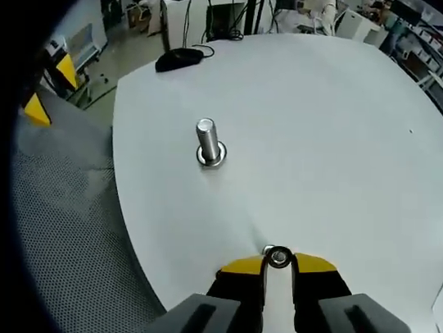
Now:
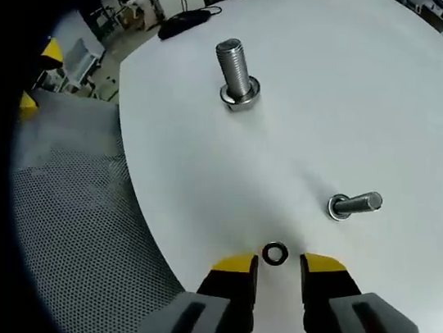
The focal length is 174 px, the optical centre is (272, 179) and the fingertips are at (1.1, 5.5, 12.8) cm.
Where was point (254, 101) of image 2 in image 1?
[221, 163]
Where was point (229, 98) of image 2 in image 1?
[202, 158]
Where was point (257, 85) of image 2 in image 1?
[224, 151]
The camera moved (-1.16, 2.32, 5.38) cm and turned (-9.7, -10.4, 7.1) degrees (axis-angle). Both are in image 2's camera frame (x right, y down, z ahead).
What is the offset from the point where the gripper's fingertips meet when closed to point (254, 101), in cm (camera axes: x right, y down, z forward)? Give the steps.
Same point in image 1: (221, 163)
Lens distortion: too large to triangulate
Depth ≈ 14.1 cm
Right of the camera ≈ -1.6 cm
Down from the camera ≈ -6.8 cm
Offset = (right, down, depth) - fingertips = (-1.6, -6.8, 14.1) - (1.1, 5.5, 12.8) = (-2.7, -12.3, 1.3) cm
Between the fingers? no
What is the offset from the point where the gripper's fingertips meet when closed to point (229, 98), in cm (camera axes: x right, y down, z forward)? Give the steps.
Same point in image 1: (202, 158)
Lens distortion: too large to triangulate
Depth ≈ 13.7 cm
Right of the camera ≈ -3.7 cm
Down from the camera ≈ -7.1 cm
Offset = (right, down, depth) - fingertips = (-3.7, -7.1, 13.7) - (1.1, 5.5, 12.8) = (-4.8, -12.6, 0.9) cm
Between the fingers? no
